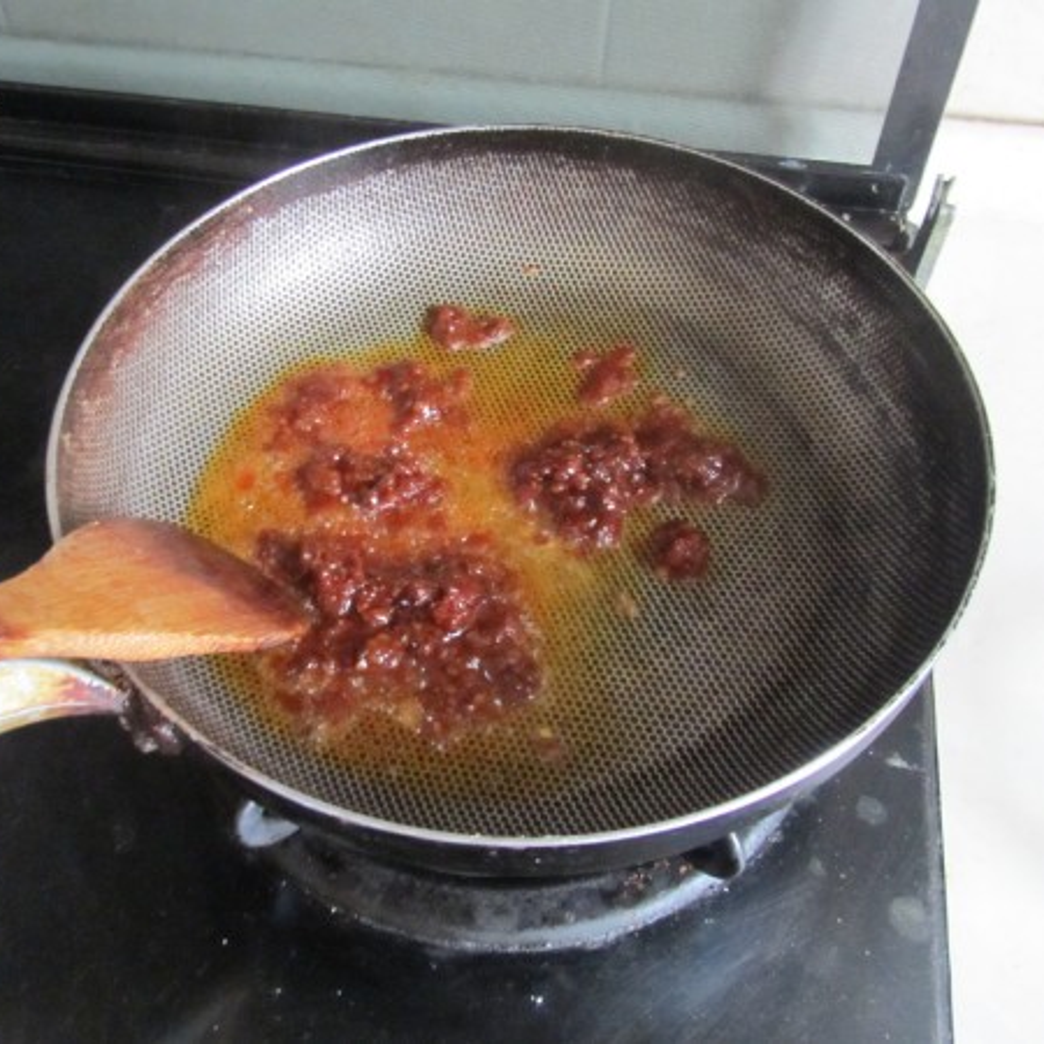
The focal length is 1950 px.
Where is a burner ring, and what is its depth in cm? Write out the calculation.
Location: (504, 901)
Edge pixels: (244, 841), (727, 887)
Span in the image = √((727 - 244)² + (887 - 841)²) = 485 px
True span ≈ 15.1 cm
Depth = focal length · true span / span in the image = 1950 · 15.1 / 485 = 60.7 cm
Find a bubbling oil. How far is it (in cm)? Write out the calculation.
Location: (469, 509)
Edge pixels: (335, 356), (567, 759)
Span in the image = √((567 - 335)² + (759 - 356)²) = 465 px
True span ≈ 15.7 cm
Depth = focal length · true span / span in the image = 1950 · 15.7 / 465 = 65.8 cm
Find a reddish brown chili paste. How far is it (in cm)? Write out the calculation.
Location: (458, 525)
Edge pixels: (254, 669), (699, 428)
Span in the image = √((699 - 254)² + (669 - 428)²) = 506 px
True span ≈ 17.3 cm
Depth = focal length · true span / span in the image = 1950 · 17.3 / 506 = 66.7 cm
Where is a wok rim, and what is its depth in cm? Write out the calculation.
Location: (629, 834)
Edge pixels: (59, 416), (950, 632)
Span in the image = √((950 - 59)² + (632 - 416)²) = 917 px
True span ≈ 25.2 cm
Depth = focal length · true span / span in the image = 1950 · 25.2 / 917 = 53.6 cm
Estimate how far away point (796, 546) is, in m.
0.66
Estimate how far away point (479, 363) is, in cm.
70.8
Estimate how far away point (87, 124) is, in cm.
79.2
